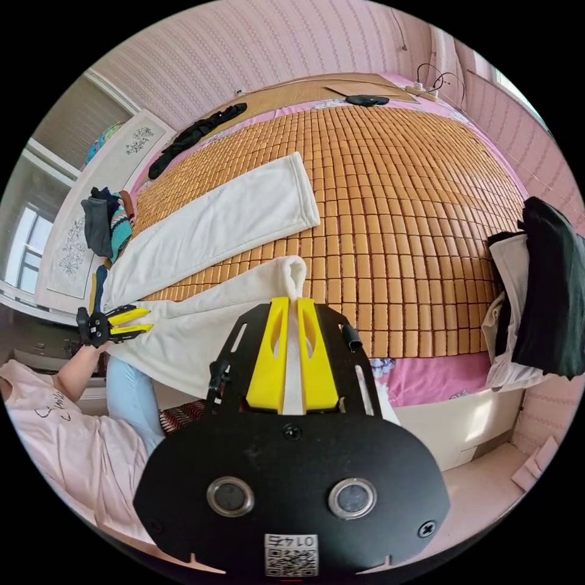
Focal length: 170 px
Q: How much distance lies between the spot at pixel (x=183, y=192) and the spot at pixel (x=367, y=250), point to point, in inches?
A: 24 in
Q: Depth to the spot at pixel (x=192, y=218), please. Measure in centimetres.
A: 37 cm
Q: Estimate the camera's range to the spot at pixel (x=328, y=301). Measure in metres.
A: 0.24 m
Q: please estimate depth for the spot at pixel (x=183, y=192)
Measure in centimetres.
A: 44 cm
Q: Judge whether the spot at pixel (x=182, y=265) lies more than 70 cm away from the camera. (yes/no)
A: No
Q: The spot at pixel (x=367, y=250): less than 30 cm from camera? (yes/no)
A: Yes
